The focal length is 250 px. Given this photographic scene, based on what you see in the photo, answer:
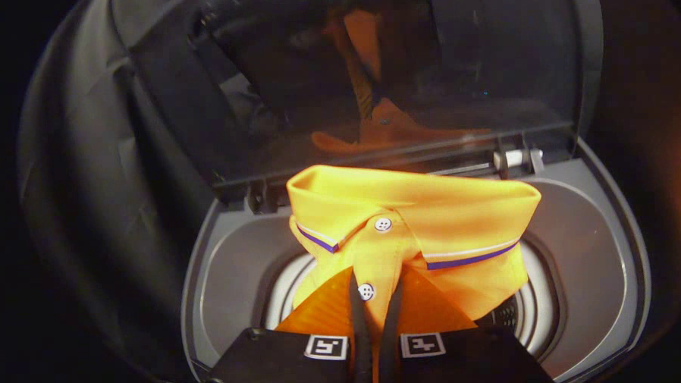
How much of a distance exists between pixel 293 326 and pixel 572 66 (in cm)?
25.7

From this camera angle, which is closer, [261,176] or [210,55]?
[210,55]

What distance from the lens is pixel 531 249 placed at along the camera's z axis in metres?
0.18

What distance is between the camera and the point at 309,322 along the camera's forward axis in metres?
0.10

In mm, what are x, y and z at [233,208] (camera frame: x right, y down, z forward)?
(-121, 23, 262)

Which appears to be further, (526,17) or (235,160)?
(235,160)

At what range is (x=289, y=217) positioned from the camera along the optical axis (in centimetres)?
23.0

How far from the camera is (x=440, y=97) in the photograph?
151 millimetres

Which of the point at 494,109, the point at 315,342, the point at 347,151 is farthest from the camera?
the point at 347,151

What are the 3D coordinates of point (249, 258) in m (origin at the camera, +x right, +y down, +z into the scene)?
(-0.100, 0.083, 0.249)

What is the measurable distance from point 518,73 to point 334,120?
0.14m

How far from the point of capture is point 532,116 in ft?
0.46

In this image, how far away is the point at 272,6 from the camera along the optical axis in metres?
0.12

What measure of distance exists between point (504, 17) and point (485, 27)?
18 millimetres

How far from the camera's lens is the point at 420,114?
163 millimetres

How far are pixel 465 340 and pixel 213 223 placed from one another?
0.27 meters

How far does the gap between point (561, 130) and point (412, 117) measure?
13.4 centimetres

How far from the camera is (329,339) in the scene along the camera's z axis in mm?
76

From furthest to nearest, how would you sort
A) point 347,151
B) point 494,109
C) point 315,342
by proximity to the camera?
point 347,151, point 494,109, point 315,342

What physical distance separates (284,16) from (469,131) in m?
0.17

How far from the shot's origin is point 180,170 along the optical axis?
23.62 inches

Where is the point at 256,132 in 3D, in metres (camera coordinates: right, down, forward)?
(-0.072, -0.055, 0.197)

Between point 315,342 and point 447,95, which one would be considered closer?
point 315,342
